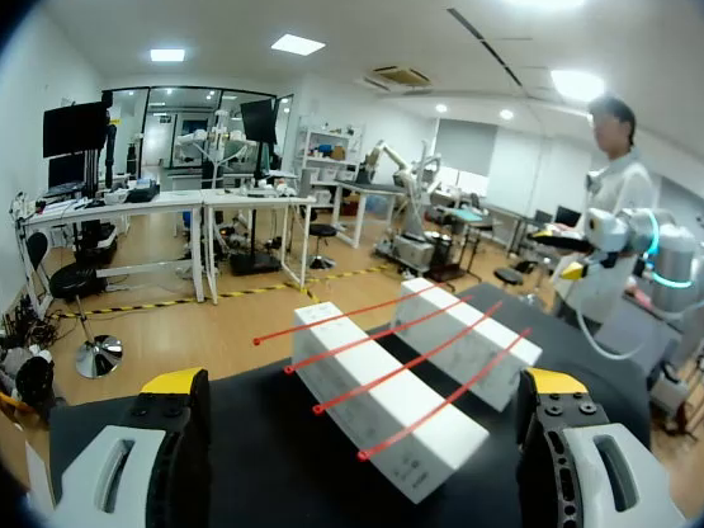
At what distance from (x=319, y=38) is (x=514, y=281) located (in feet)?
11.478

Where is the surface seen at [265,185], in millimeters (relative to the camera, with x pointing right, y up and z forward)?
(-610, 543, 1766)

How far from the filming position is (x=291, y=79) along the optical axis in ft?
13.802

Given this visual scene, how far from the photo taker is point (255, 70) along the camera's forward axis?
143.73 inches

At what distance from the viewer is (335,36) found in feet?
7.684

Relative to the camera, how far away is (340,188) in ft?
11.202

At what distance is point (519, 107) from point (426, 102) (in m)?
1.833

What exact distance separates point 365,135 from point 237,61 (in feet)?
9.407

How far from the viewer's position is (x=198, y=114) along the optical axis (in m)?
4.223

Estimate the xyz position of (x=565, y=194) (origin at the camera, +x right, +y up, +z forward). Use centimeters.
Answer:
(376.9, 121.8, 355.3)

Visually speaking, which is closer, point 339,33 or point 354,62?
point 339,33

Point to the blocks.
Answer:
[392,432]

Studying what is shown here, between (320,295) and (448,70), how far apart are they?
3311mm

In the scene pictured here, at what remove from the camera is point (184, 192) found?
1631 mm

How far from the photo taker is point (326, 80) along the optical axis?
13.485 ft

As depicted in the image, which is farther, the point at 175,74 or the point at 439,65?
the point at 175,74

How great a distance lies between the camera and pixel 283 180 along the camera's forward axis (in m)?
2.004

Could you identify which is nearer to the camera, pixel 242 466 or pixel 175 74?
pixel 242 466
